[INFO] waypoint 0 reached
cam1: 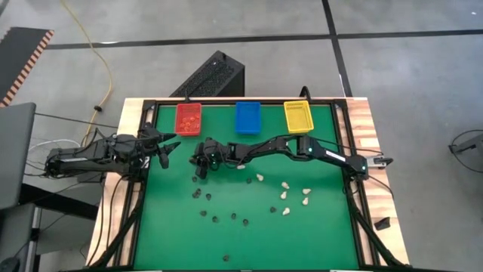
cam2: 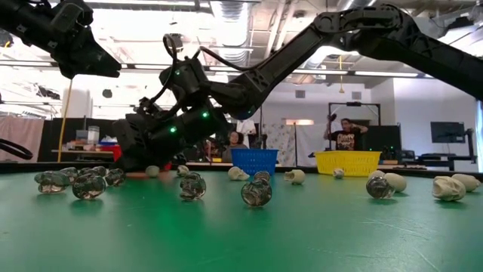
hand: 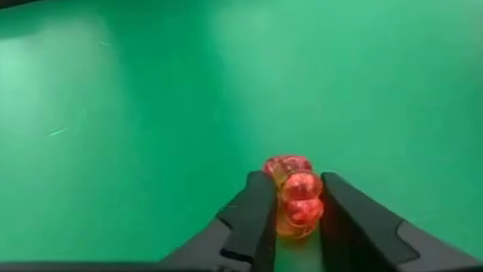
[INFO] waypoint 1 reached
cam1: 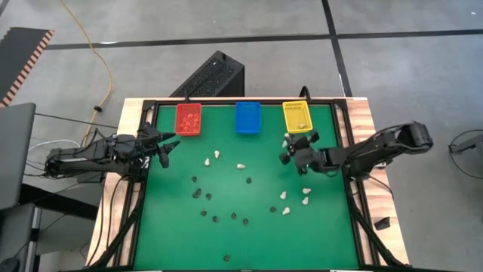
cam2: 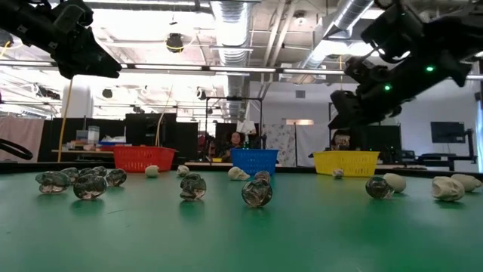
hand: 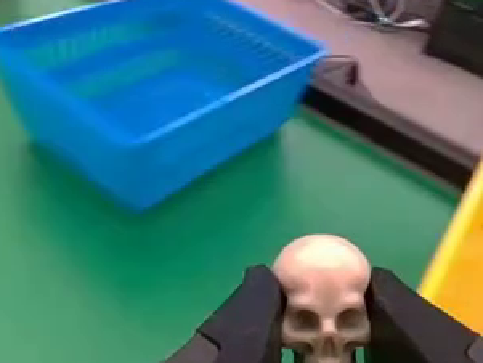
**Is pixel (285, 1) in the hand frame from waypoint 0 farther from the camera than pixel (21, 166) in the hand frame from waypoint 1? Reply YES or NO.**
NO

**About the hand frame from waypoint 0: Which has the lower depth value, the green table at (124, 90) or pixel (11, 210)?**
pixel (11, 210)

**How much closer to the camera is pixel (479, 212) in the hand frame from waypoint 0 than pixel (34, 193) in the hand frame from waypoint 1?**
15.7 centimeters

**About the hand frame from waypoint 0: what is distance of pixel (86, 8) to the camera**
22.2 centimeters

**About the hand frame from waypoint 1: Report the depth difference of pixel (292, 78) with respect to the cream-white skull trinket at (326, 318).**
19.4 centimeters

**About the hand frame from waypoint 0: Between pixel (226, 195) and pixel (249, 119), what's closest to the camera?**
pixel (226, 195)

